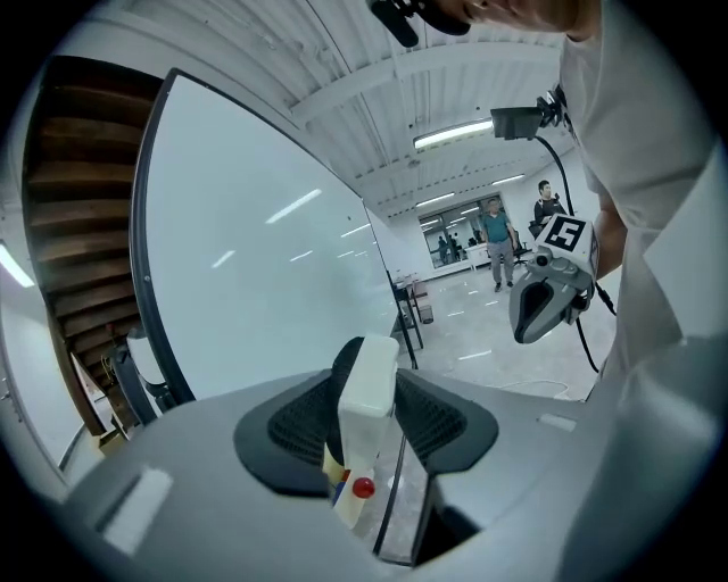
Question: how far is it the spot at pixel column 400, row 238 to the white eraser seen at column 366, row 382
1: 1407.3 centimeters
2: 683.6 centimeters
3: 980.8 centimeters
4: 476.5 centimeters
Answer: 4: 476.5 centimeters

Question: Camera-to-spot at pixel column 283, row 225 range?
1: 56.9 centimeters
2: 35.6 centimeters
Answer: 2: 35.6 centimeters

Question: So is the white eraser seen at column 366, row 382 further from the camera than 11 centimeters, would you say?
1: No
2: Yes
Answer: 1: No

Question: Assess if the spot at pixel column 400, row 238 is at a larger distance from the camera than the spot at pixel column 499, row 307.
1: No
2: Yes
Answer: 2: Yes

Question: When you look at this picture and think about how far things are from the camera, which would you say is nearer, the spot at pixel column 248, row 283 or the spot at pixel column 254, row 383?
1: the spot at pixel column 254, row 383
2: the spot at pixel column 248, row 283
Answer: 1: the spot at pixel column 254, row 383

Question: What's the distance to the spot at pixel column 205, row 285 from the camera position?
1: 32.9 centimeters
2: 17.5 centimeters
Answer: 2: 17.5 centimeters

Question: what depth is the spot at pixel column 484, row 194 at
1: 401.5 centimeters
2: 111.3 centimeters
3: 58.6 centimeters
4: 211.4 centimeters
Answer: 1: 401.5 centimeters

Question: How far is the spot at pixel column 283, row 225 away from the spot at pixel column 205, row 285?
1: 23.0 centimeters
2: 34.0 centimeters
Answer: 1: 23.0 centimeters

